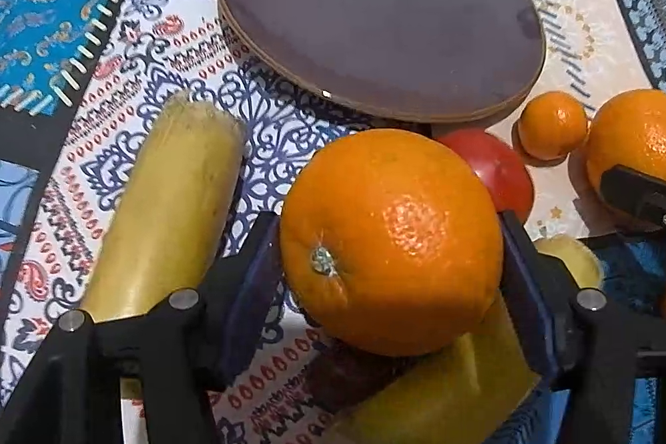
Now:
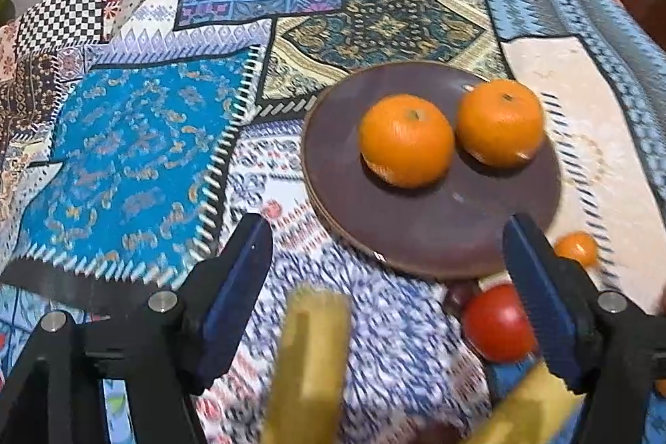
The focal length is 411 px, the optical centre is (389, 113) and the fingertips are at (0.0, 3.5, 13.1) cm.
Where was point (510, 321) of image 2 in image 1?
[479, 177]
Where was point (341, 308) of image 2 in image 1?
[224, 136]
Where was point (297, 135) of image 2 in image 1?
out of view
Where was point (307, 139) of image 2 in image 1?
out of view
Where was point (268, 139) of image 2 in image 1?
out of view
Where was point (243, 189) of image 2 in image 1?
[142, 2]
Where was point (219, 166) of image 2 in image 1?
out of view
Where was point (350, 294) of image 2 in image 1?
[248, 132]
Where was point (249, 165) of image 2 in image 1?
out of view
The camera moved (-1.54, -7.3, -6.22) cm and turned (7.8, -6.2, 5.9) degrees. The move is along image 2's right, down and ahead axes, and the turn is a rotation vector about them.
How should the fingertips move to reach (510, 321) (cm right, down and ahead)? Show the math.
Same point in image 1: (479, 177)
Lens distortion: too large to triangulate
Depth: about 18.8 cm
Right of the camera: about 6.3 cm
Down from the camera: about 10.8 cm
From the fingertips = (right, down, depth) - fingertips = (6.3, 10.8, 18.8) - (0.0, 3.5, 13.1) = (6.3, 7.3, 5.7) cm
Between the fingers? no
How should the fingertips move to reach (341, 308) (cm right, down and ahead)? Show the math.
Same point in image 1: (224, 136)
Lens distortion: too large to triangulate
Depth: about 20.1 cm
Right of the camera: about -2.6 cm
Down from the camera: about 10.4 cm
From the fingertips = (right, down, depth) - fingertips = (-2.6, 10.4, 20.1) - (0.0, 3.5, 13.1) = (-2.6, 6.9, 7.0) cm
Between the fingers? no
